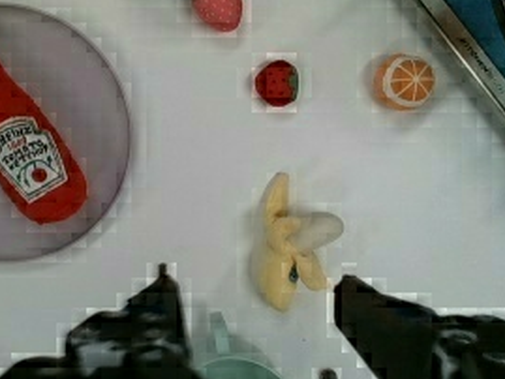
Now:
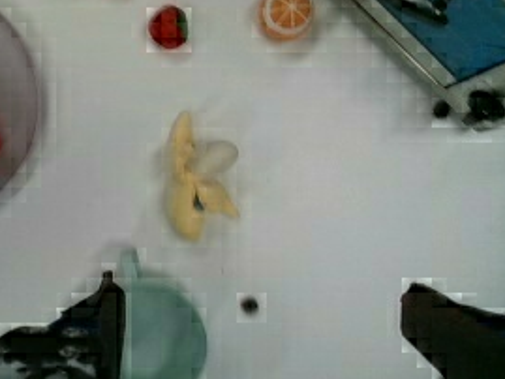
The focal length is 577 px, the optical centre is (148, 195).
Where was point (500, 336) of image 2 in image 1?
on the gripper
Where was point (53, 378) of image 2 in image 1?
on the gripper
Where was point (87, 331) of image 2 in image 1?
on the gripper
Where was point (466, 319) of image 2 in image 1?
on the gripper
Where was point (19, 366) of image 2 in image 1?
on the gripper
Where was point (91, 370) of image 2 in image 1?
on the gripper
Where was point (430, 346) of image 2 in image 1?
on the gripper
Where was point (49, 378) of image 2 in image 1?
on the gripper
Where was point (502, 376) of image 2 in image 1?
on the gripper
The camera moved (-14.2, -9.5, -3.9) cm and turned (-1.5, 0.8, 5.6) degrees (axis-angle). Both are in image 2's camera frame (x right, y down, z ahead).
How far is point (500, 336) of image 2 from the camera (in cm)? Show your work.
Match in image 1: it moves with the camera, so can't triangulate
Depth by eye ≈ 12.4 cm
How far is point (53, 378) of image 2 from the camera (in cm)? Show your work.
Match in image 1: it moves with the camera, so can't triangulate
Depth by eye ≈ 10.0 cm
